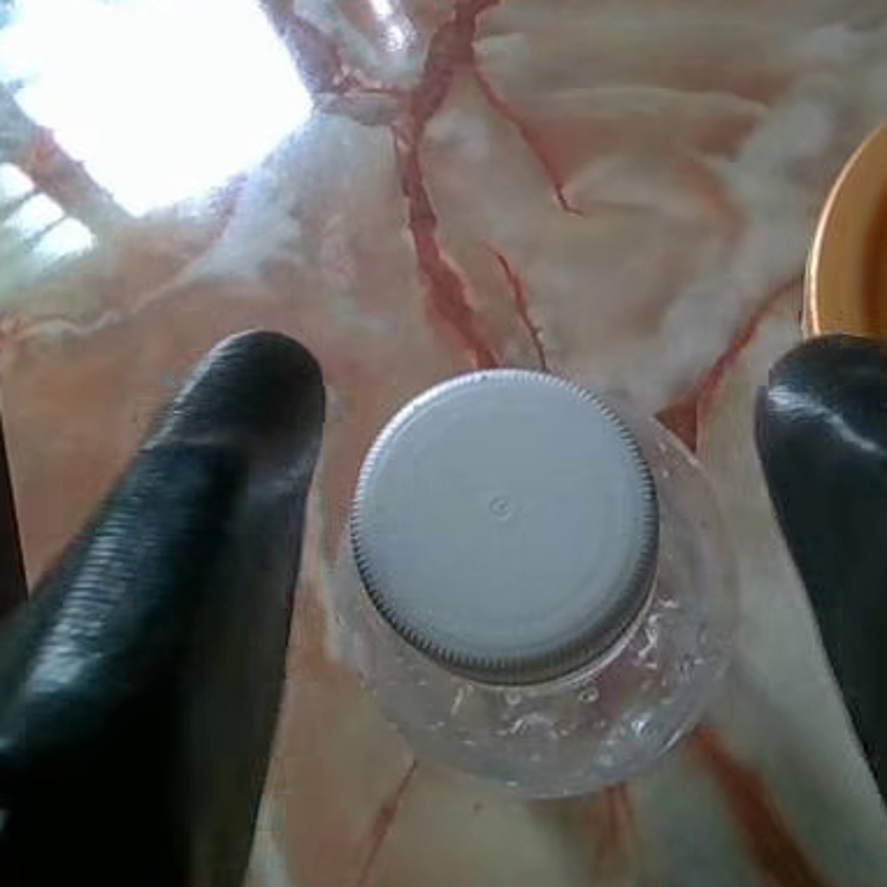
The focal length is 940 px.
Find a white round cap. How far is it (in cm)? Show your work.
Location: (505, 505)
Opposite edges: (503, 370), (503, 681)
Span in the image = 681 - 370 = 311 px
True span ≈ 2.8 cm
Distance from the camera = focal length * true span / span in the image = 940 * 2.8 / 311 = 8.5 cm
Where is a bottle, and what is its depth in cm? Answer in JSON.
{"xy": [535, 570], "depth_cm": 8.3}
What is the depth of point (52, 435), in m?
0.260
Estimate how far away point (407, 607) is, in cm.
8.2
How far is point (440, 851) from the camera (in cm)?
18.3
